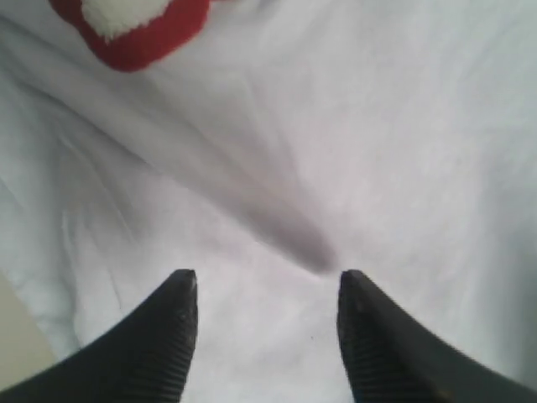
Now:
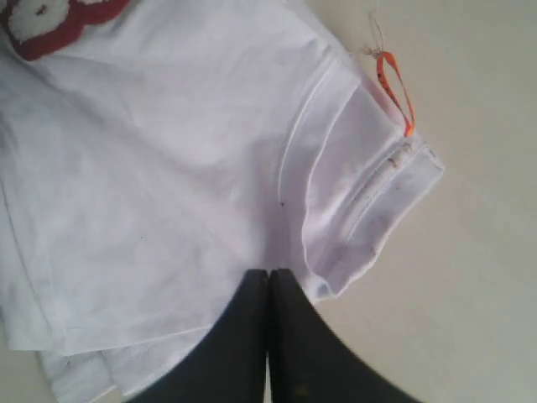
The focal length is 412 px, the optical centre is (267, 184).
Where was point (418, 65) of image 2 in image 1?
out of view
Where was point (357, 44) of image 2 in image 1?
out of view
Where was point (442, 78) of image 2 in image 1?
out of view
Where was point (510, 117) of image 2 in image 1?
out of view
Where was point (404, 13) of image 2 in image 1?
out of view
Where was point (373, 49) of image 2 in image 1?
out of view
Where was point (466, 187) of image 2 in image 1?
out of view
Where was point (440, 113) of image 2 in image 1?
out of view
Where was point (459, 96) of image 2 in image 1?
out of view
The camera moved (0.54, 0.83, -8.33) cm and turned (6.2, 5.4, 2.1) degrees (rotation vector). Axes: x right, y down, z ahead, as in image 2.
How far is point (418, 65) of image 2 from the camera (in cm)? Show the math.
In image 1: out of view, so can't triangulate
Depth ≈ 25.4 cm
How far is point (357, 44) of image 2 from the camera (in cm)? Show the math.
In image 1: out of view, so can't triangulate
Depth ≈ 25.3 cm
